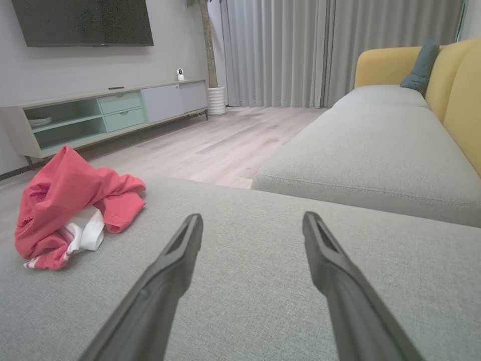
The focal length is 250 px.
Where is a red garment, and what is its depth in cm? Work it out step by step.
Pixel: (69, 187)
Endpoints: (32, 258), (108, 169)
Span in the image = sqrt((108 - 32)**2 + (258 - 169)**2) = 117 px
Actual span ~ 17.7 cm
Depth = focal length * actual span / span in the image = 250 * 17.7 / 117 = 37.8 cm
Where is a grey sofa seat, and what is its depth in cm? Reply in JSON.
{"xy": [467, 281], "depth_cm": 25.2}
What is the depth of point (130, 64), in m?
2.547
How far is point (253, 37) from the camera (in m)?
3.590
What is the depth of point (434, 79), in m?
1.620
